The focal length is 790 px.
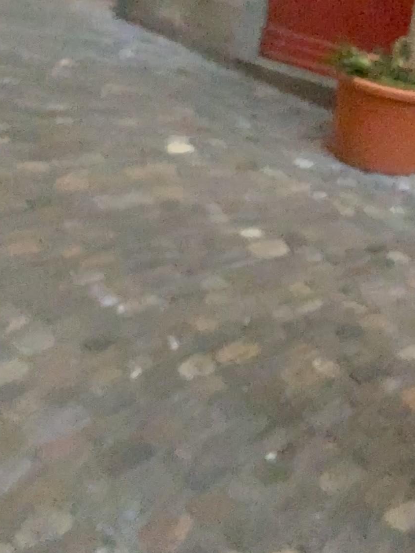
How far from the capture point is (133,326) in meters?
2.09

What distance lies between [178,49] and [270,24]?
584 millimetres

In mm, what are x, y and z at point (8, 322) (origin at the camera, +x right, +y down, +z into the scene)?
(-504, 118, 2023)

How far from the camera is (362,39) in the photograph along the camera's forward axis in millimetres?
4032

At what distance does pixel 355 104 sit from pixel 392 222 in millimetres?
625

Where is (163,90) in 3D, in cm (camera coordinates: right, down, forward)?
(-22, -92, 401)

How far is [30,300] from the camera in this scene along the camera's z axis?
6.97ft

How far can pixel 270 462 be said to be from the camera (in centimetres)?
169

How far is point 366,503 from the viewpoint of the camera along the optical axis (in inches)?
64.0

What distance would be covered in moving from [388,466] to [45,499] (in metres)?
0.75

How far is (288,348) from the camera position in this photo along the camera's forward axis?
2.09 meters

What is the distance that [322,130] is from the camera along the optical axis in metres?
3.74

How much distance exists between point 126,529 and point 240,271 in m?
1.11

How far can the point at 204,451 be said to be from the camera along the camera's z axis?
1.69m

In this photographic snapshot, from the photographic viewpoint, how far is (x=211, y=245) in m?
2.57

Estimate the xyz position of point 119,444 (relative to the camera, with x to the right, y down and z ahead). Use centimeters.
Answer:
(-19, 36, 168)
